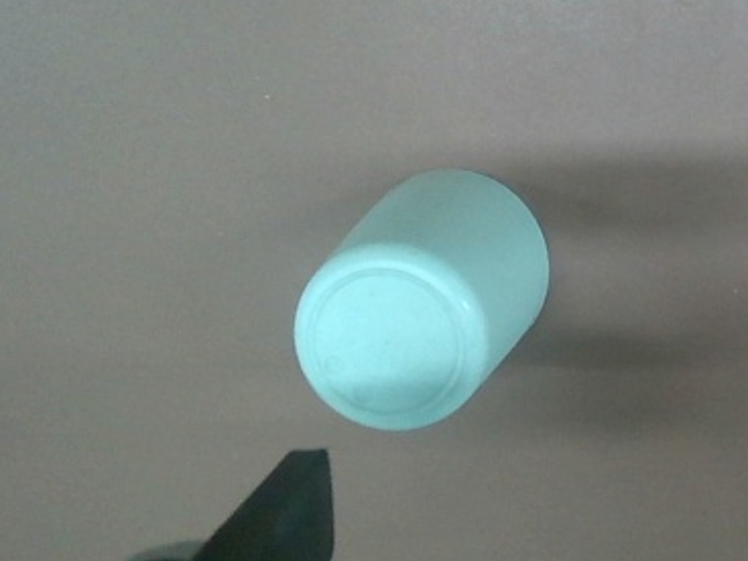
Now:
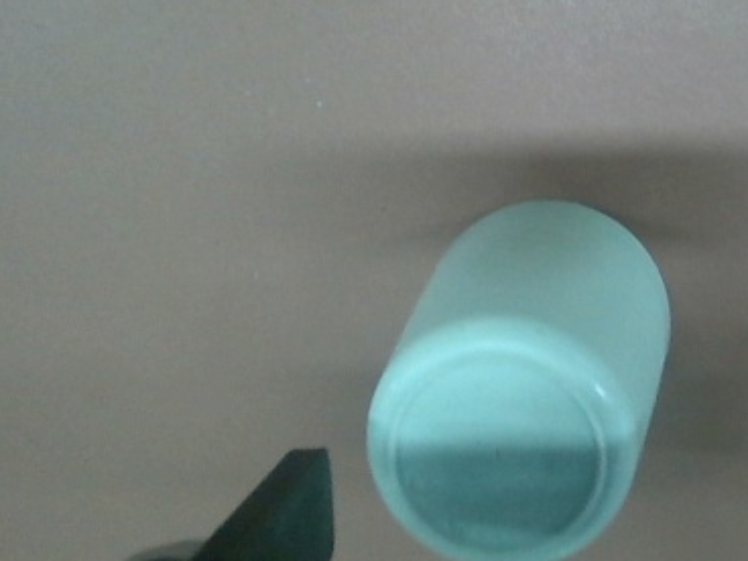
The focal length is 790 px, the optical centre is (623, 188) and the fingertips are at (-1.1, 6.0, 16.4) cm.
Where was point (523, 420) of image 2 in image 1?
[406, 318]
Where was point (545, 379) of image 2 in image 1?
[420, 288]
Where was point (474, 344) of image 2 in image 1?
[367, 263]
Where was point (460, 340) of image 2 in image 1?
[356, 261]
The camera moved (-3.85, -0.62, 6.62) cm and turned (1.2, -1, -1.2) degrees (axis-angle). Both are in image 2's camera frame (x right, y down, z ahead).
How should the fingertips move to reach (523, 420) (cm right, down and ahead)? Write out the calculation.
In image 1: (406, 318)
Lens distortion: small
Corrected for the turn = (406, 318) rotated by (-1.2, 1, 1.2) degrees = (417, 330)
Shift in x = 417 - 523 = -106 px
Pixels from centre = 417 - 623 = -206 px
Depth = (focal length · move right - pixels from centre · move ahead) / shift = (790 · (-3.85) - (-206) · 6.62) / (-106) = (-3041.5 - (-1363.72)) / (-106) = -1677.78 / (-106) = 15.8 cm
Right of the camera = (x - centre x) · depth / focal length = (523 - 623) · 15.8 / 790 = -2.0 cm
Down from the camera = (y - centre y) · depth / focal length = (420 - 188) · 15.8 / 790 = 4.6 cm
Offset = (right, down, depth) - fingertips = (-2.0, 4.6, 15.8) - (-1.1, 6.0, 16.4) = (-0.9, -1.4, -0.6) cm
Would closing now pinch that exact spot? maybe
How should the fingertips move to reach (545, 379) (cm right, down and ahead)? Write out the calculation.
In image 1: (420, 288)
Lens distortion: small
Corrected for the turn = (420, 288) rotated by (-1.2, 1, 1.2) degrees = (432, 300)
Shift in x = 432 - 545 = -113 px
Pixels from centre = 432 - 623 = -191 px
Depth = (focal length · move right - pixels from centre · move ahead) / shift = (790 · (-3.85) - (-191) · 6.62) / (-113) = (-3041.5 - (-1264.42)) / (-113) = -1777.08 / (-113) = 15.7 cm
Right of the camera = (x - centre x) · depth / focal length = (545 - 623) · 15.7 / 790 = -1.6 cm
Down from the camera = (y - centre y) · depth / focal length = (379 - 188) · 15.7 / 790 = 3.8 cm
Offset = (right, down, depth) - fingertips = (-1.6, 3.8, 15.7) - (-1.1, 6.0, 16.4) = (-0.5, -2.2, -0.7) cm
Would closing now pinch that exact spot? no
